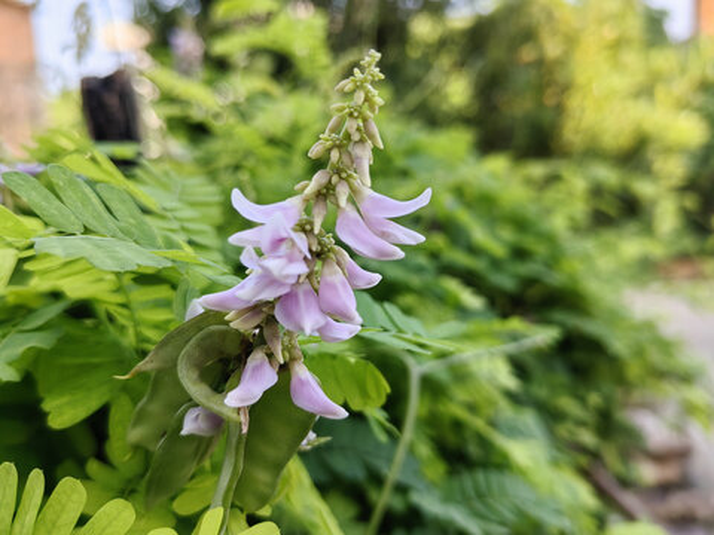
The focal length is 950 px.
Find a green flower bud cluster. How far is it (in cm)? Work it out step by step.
Pixel: (347, 143)
Opposite edges: (316, 232), (377, 52)
Size in pixels = √((377 − 316)² + (232 − 52)²) = 190 px
Real size ≈ 5.4 cm
Depth = focal length × real size ÷ size in pixels = 950 × 5.4 ÷ 190 = 27.0 cm
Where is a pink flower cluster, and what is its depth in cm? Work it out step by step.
Pixel: (313, 257)
Opposite edges: (217, 427), (375, 55)
Size in pixels = √((375 − 217)² + (427 − 55)²) = 404 px
Real size ≈ 11.2 cm
Depth = focal length × real size ÷ size in pixels = 950 × 11.2 ÷ 404 = 26.3 cm
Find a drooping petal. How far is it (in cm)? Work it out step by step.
Pixel: (391, 204)
Opposite edges: (360, 207), (430, 198)
Size in pixels = √((430 − 360)² + (207 − 198)²) = 71 px
Real size ≈ 2.0 cm
Depth = focal length × real size ÷ size in pixels = 950 × 2.0 ÷ 71 = 26.8 cm
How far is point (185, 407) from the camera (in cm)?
26.6
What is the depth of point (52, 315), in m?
0.332
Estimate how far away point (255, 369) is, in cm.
25.7
